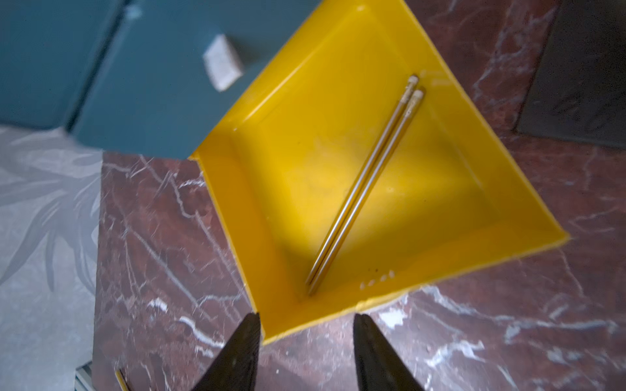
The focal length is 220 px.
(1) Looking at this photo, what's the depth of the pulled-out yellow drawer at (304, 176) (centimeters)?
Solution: 21.8 centimeters
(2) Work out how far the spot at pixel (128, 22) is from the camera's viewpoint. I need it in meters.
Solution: 0.094 meters
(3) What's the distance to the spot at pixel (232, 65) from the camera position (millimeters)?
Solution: 113 millimeters
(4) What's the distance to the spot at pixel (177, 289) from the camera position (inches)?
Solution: 12.5 inches
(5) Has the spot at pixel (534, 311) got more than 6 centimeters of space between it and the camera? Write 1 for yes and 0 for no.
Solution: 1
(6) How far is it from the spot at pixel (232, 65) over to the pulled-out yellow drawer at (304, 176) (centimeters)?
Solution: 11.9 centimeters
